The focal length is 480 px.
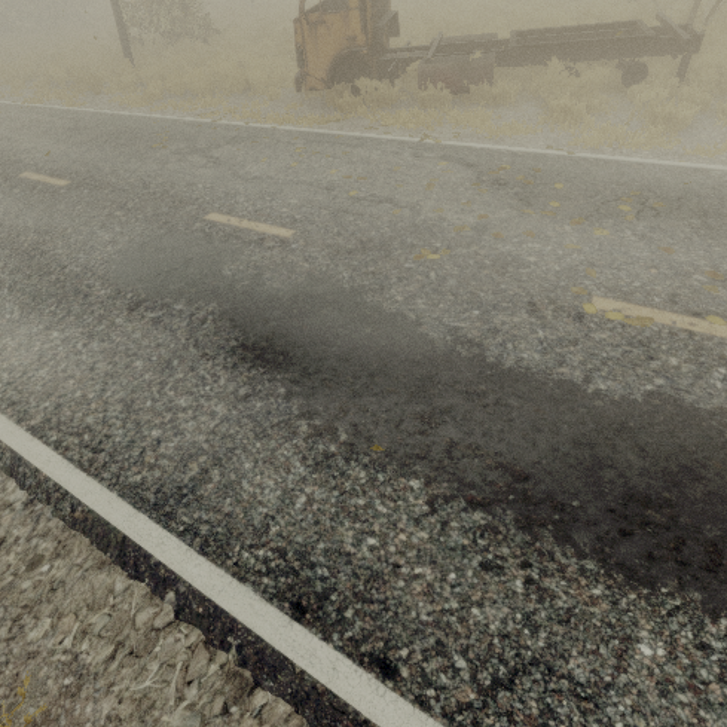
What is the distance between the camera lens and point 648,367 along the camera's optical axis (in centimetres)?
389

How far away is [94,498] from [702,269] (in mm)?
5728

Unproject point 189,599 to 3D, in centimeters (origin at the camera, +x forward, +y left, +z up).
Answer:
(305, 112, -150)

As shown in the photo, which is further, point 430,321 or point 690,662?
point 430,321

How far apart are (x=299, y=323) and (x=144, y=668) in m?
2.94

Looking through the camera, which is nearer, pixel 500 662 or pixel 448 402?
pixel 500 662

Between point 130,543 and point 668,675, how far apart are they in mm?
3262

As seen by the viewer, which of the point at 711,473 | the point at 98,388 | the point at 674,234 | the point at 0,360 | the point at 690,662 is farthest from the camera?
the point at 674,234

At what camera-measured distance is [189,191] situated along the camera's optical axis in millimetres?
7194

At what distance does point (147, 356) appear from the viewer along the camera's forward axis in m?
4.57

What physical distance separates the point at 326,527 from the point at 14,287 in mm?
5266

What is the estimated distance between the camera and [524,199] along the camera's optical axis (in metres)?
6.05

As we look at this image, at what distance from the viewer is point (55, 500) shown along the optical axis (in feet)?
12.0

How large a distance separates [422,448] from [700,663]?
183 cm

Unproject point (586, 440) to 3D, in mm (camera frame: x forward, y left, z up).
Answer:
(3480, -1556, -535)

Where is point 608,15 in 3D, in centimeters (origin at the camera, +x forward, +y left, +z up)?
(1290, -661, 944)

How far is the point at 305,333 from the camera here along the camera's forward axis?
14.9 ft

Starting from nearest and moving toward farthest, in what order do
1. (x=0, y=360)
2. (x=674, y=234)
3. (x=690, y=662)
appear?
(x=690, y=662)
(x=0, y=360)
(x=674, y=234)

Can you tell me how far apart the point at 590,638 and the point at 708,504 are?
1166 mm

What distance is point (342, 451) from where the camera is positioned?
11.9 feet

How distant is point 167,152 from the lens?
8649mm

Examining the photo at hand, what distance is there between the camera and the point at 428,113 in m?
9.20
